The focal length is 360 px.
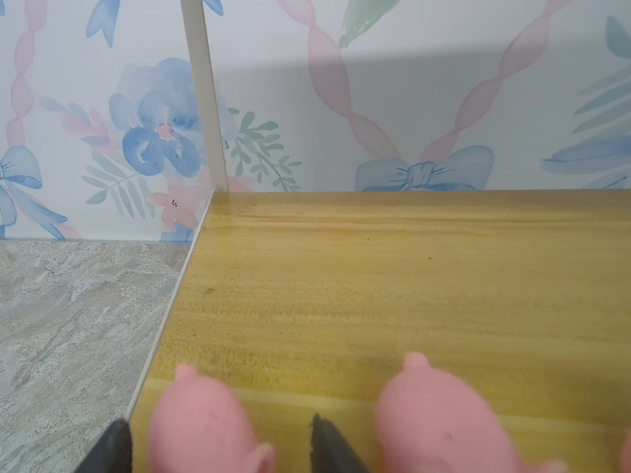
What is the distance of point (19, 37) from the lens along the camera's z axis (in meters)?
0.344

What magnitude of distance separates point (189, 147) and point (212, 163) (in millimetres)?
224

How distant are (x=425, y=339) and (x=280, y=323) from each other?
2.17 inches

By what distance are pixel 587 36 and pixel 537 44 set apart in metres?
0.038

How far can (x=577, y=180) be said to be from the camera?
48.1 cm

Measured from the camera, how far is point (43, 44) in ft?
1.150

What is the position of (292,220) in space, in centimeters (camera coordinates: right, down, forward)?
(-1.6, -0.9, 21.5)

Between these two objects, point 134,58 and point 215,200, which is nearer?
point 215,200

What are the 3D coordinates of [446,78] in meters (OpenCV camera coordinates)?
(0.125, -0.150, 0.413)

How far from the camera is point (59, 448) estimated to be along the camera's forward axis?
24.7 centimetres

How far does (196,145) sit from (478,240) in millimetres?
334

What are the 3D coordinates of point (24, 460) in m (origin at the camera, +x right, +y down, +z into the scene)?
(-0.224, 0.166, 0.236)

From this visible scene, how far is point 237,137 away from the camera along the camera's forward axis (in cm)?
42.8

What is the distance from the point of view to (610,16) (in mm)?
398

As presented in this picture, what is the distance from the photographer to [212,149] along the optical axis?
0.225 m

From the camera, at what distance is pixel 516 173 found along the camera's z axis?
18.65 inches

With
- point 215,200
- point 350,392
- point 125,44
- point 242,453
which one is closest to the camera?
point 242,453

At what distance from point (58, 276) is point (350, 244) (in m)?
0.397

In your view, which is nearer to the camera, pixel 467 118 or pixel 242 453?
pixel 242 453

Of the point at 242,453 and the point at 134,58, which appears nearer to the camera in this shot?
the point at 242,453

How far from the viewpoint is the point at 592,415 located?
137 millimetres

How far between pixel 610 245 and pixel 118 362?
1.151 ft

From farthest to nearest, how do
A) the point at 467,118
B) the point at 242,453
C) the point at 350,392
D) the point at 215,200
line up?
the point at 467,118
the point at 215,200
the point at 350,392
the point at 242,453
